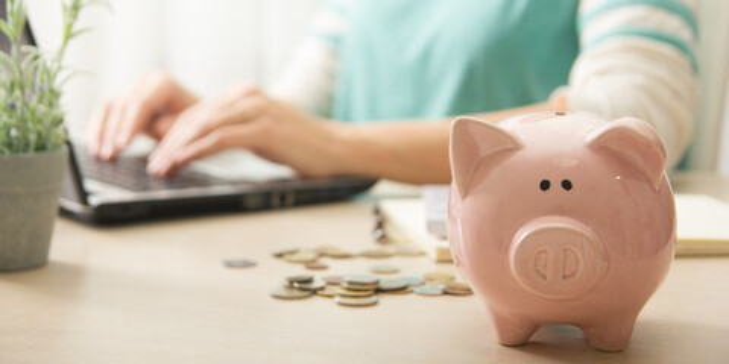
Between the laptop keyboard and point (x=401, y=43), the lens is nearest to the laptop keyboard.
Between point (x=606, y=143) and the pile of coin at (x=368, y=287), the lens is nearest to point (x=606, y=143).
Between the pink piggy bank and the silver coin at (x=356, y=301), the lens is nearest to the pink piggy bank.
